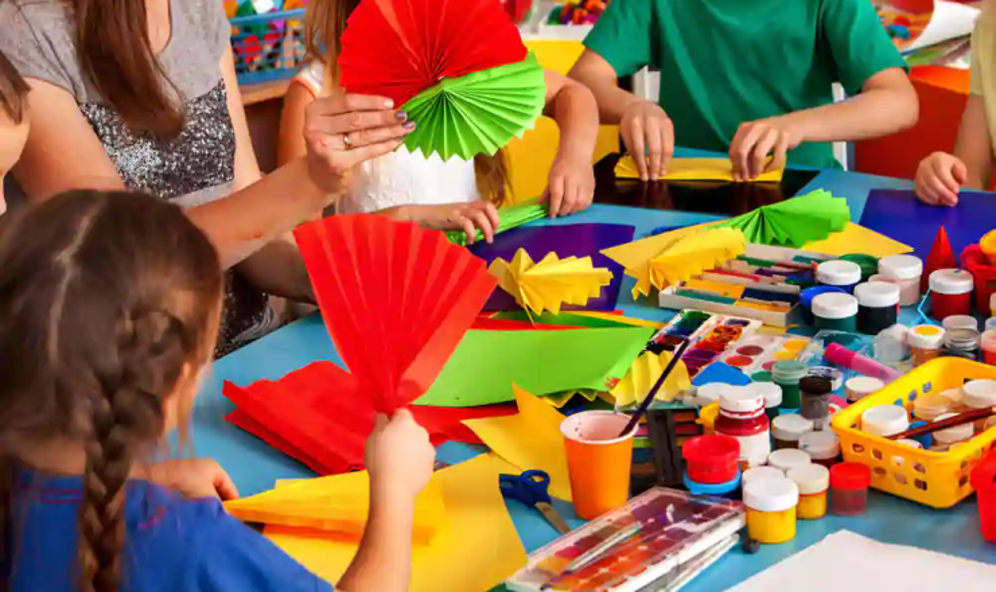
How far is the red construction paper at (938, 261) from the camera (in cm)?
138.2
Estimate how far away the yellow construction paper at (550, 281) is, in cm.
135.2
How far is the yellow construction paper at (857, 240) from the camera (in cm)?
151.5
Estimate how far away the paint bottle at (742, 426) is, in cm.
97.0
